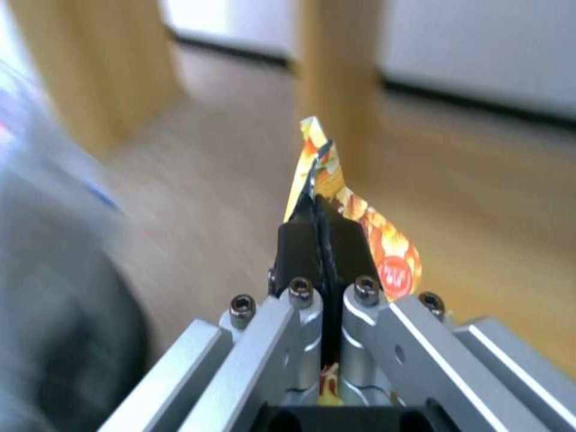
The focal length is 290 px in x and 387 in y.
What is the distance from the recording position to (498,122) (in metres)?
0.80

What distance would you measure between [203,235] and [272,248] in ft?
0.52

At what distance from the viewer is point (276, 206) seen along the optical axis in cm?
67.2

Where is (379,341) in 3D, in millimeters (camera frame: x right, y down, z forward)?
(27, 28, 86)

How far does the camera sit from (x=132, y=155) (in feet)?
2.69

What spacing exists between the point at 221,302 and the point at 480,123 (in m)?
0.78

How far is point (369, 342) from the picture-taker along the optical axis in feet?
0.29

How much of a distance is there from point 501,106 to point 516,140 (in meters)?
0.09

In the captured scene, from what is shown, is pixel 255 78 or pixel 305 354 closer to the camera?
pixel 305 354

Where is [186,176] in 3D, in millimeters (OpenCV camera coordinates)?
(-261, -74, 750)

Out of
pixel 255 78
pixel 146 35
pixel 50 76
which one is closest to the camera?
pixel 50 76

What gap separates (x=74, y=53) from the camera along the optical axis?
697 millimetres

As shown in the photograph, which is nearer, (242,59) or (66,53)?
(66,53)

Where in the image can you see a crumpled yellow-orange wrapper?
(379, 235)

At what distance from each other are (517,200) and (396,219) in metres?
0.22

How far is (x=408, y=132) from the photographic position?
62.9 cm

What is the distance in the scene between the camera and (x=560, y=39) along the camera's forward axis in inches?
26.55

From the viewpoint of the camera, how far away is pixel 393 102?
88.8cm
